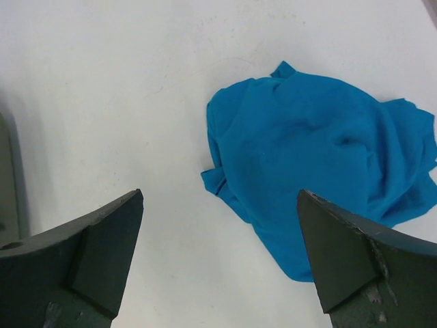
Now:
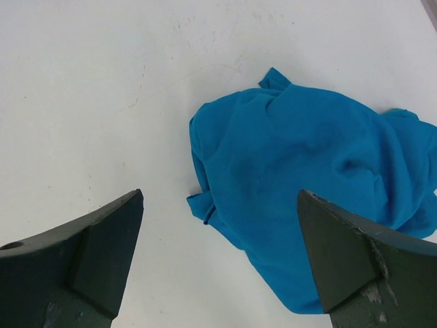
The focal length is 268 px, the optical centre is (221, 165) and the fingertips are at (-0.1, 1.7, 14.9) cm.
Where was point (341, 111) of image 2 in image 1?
[340, 95]
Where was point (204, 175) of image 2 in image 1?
[217, 152]
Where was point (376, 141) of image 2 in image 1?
[373, 123]
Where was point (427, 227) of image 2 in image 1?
[421, 206]
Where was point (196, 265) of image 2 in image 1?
[206, 234]
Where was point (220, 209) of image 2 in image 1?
[231, 182]
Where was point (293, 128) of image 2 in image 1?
[296, 108]
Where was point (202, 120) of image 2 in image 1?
[217, 103]
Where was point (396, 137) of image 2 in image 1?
[392, 120]
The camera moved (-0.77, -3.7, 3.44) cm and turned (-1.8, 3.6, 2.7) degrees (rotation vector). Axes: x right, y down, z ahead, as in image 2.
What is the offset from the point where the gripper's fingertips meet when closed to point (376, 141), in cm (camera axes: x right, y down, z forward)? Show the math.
In image 1: (373, 123)
Lens distortion: small
Corrected for the turn = (373, 123) rotated by (1.8, -3.6, -2.7) degrees = (350, 109)
Shift in y = 109 - 141 = -32 px
Pixels from centre = 109 - 165 = -56 px
Depth = (focal length * move down - pixels from centre * move ahead) / shift = (268 * (-3.7) - (-56) * 3.44) / (-32) = (-991.6 - (-192.64)) / (-32) = -798.96 / (-32) = 25.0 cm
Right of the camera: about 14.6 cm
Down from the camera: about -2.3 cm
Offset = (right, down, depth) - fingertips = (14.6, -2.3, 25.0) - (-0.1, 1.7, 14.9) = (14.7, -4.0, 10.1) cm
Between the fingers? no
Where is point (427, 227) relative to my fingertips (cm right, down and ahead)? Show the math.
In image 1: (421, 206)
Lens distortion: small
Corrected for the turn = (421, 206) rotated by (1.8, -3.6, -2.7) degrees = (397, 187)
Shift in y = 187 - 227 = -40 px
Pixels from centre = 187 - 165 = 22 px
Depth = (focal length * move down - pixels from centre * move ahead) / shift = (268 * (-3.7) - 22 * 3.44) / (-40) = (-991.6 - 75.68) / (-40) = -1067.28 / (-40) = 26.7 cm
Right of the camera: about 20.8 cm
Down from the camera: about 6.2 cm
Offset = (right, down, depth) - fingertips = (20.8, 6.2, 26.7) - (-0.1, 1.7, 14.9) = (20.9, 4.5, 11.8) cm
Between the fingers? no
